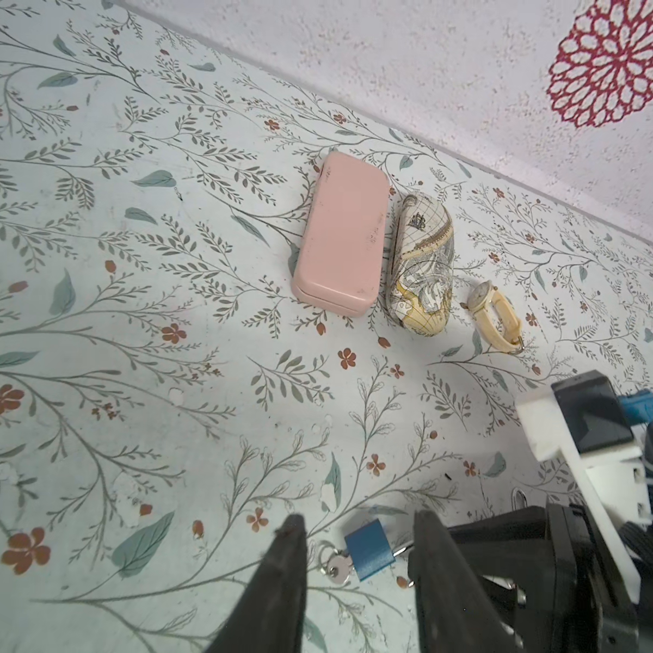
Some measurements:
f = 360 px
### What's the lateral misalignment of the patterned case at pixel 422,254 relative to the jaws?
5.6 cm right

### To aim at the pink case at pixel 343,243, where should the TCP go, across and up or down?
1.5 cm left, then 0.6 cm up

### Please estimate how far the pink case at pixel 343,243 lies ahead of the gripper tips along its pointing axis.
24.4 cm

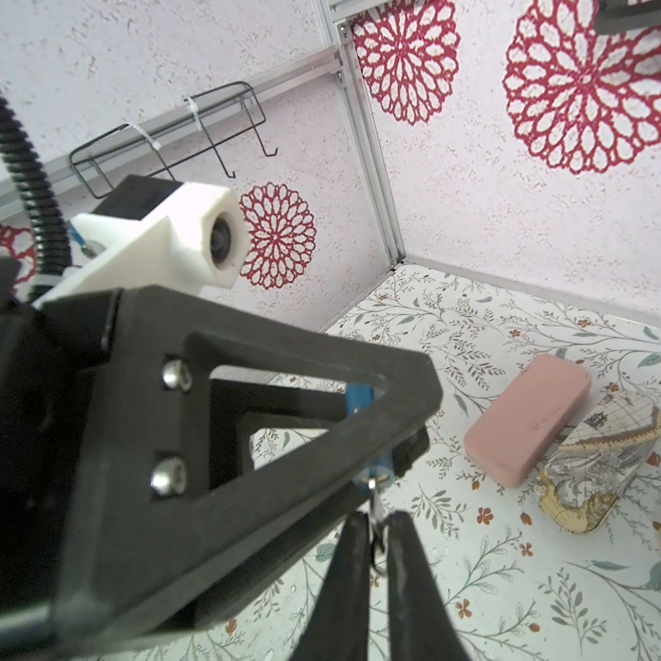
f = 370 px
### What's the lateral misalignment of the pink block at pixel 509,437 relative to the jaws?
14.4 cm right

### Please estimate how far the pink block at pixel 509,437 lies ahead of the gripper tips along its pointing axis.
24.0 cm

